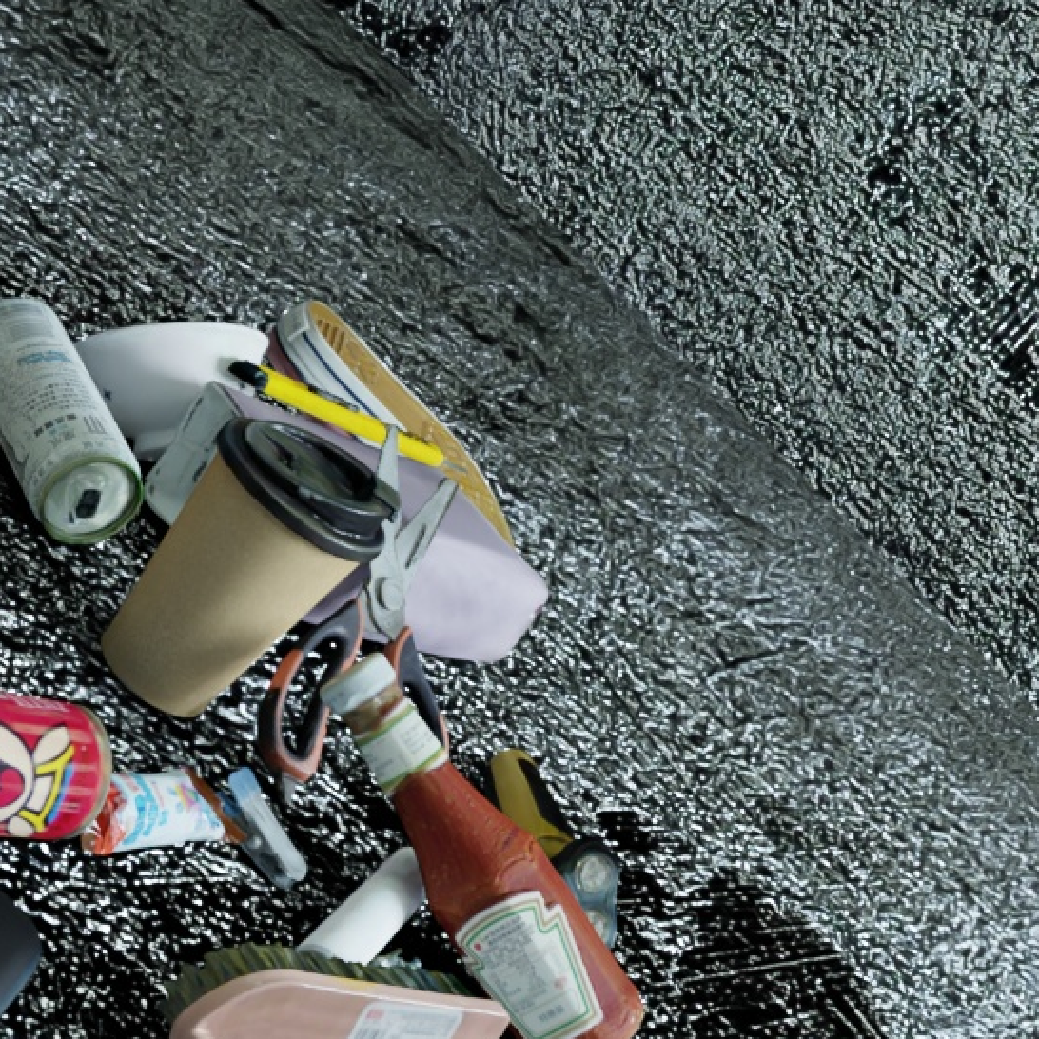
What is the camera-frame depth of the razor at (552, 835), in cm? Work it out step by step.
Edges: (489, 761), (617, 926)
Real size across the view ~ 11.0 cm
Apparent size = sqrt((617 - 489)**2 + (926 - 761)**2) = 209 px
Focal length ~ 1750 px
Depth = focal length * real size / apparent size = 1750 * 11.0 / 209 = 92.1 cm
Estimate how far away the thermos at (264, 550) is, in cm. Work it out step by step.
Edges: (327, 439), (168, 714)
Real size across the view ~ 14.9 cm
Apparent size = sqrt((327 - 168)**2 + (714 - 439)**2) = 318 px
Depth = focal length * real size / apparent size = 1750 * 14.9 / 318 = 82.0 cm
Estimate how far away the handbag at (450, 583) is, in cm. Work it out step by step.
Edges: (175, 439), (527, 632)
Real size across the view ~ 23.0 cm
Apparent size = sqrt((527 - 175)**2 + (632 - 439)**2) = 401 px
Depth = focal length * real size / apparent size = 1750 * 23.0 / 401 = 100.4 cm
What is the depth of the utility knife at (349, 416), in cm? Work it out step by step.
Edges: (229, 366), (443, 464)
Real size across the view ~ 13.8 cm
Apparent size = sqrt((443 - 229)**2 + (464 - 366)**2) = 235 px
Depth = focal length * real size / apparent size = 1750 * 13.8 / 235 = 102.8 cm
